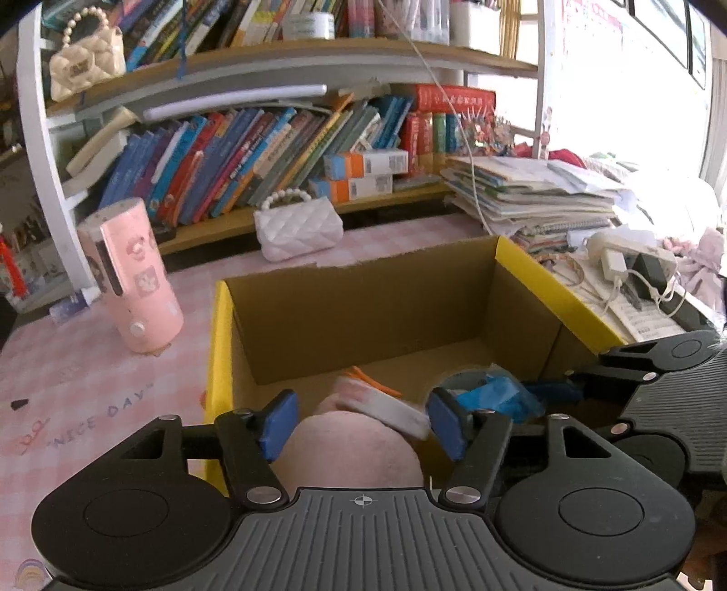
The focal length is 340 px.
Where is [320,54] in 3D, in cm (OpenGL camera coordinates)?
(-7.7, 43.9, -44.9)

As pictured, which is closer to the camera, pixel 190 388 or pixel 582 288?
pixel 190 388

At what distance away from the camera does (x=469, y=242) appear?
0.273m

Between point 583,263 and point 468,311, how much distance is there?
289 millimetres

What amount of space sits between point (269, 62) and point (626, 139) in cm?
165.3

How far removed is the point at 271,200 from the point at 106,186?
315mm

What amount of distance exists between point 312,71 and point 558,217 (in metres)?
0.532

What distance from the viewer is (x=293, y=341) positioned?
28.2 centimetres

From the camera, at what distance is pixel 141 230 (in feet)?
0.941

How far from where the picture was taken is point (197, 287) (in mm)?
449

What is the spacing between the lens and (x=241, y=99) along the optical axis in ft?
1.446

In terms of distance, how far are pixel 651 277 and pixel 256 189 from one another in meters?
0.666

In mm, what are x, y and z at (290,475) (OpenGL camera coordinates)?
(-36, -78, -148)

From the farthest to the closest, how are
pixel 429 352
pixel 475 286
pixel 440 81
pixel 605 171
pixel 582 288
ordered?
pixel 605 171, pixel 440 81, pixel 582 288, pixel 429 352, pixel 475 286

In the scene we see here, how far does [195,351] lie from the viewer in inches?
13.60

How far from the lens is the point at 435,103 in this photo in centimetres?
60.7

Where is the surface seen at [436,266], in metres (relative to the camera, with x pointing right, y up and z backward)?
(0.059, 0.040, -0.277)

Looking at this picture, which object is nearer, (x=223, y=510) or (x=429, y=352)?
(x=223, y=510)

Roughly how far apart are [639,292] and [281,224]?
0.547 metres

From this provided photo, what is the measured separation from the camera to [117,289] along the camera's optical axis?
0.281m

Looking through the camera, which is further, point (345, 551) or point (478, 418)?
point (478, 418)

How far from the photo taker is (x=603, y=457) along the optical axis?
0.213ft

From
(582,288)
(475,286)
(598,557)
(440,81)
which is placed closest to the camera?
(598,557)
